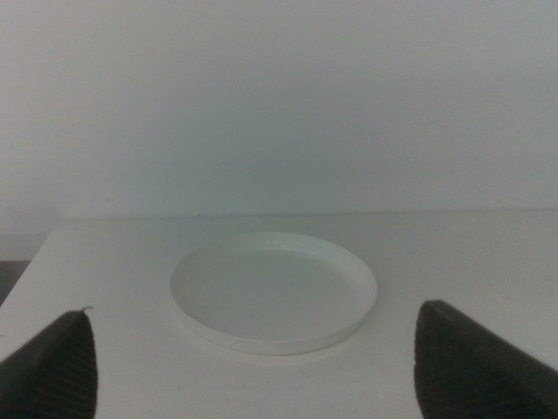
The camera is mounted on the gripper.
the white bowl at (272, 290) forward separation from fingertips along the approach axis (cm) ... 32.0
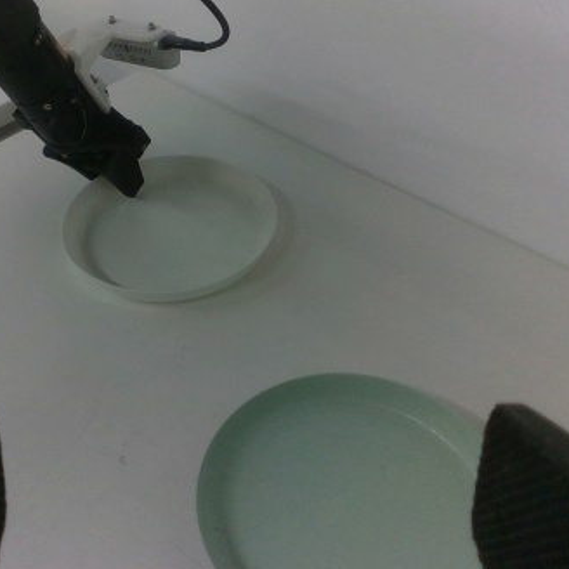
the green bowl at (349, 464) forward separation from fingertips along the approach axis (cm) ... 32.9
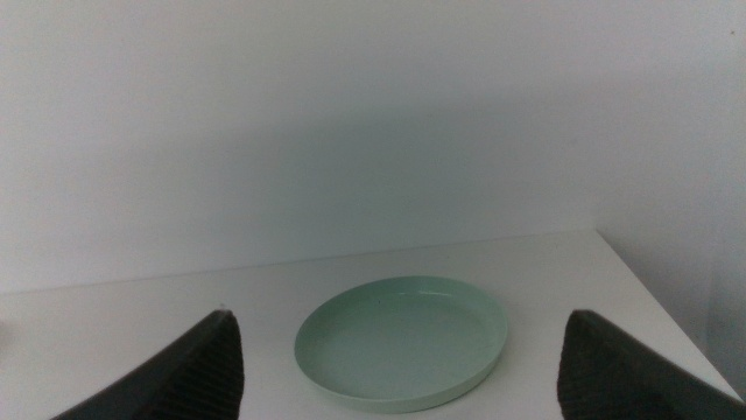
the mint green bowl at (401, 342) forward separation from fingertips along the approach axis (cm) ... 30.3
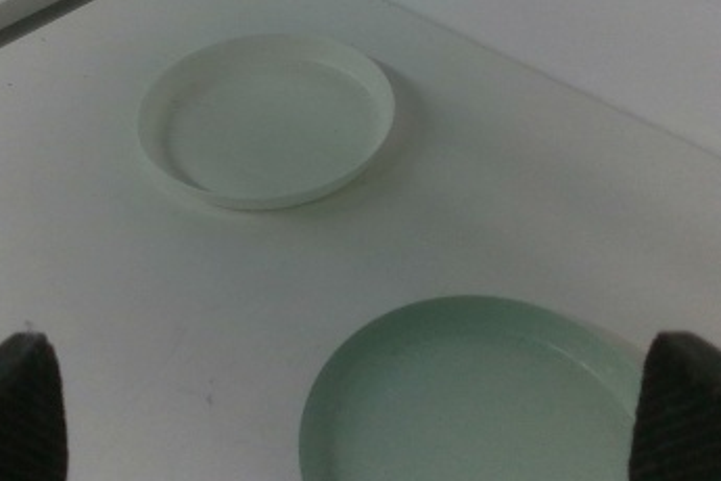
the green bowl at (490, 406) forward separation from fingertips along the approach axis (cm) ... 32.9
